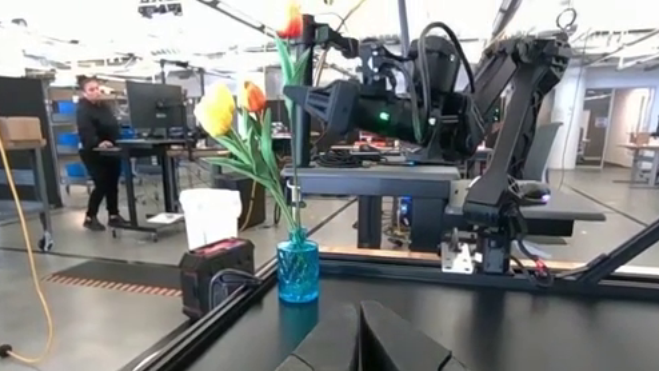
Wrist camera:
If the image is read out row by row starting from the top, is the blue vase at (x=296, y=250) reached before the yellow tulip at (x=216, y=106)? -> No
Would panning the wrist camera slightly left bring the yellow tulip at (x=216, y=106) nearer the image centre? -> Yes
